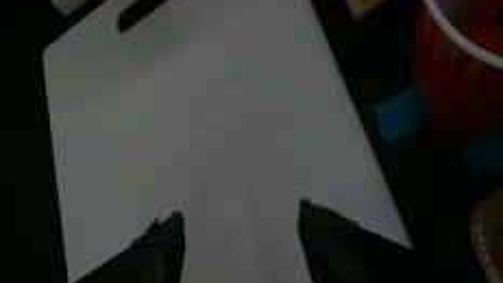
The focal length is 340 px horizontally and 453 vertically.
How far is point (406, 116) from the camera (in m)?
0.246
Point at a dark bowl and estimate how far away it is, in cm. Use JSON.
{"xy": [484, 234], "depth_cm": 20.9}
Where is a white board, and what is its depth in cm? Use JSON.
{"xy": [199, 112], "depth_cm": 30.7}
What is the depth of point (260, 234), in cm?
26.0
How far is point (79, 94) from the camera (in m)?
0.367
